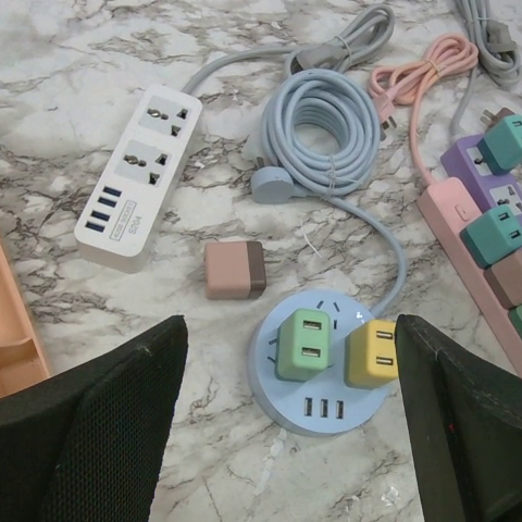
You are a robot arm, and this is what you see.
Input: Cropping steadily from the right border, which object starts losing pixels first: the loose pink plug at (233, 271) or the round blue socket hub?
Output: the round blue socket hub
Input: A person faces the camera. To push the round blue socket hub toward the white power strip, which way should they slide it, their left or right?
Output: right
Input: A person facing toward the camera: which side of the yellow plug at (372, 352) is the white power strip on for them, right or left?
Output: right
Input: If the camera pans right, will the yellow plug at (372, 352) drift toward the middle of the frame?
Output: yes
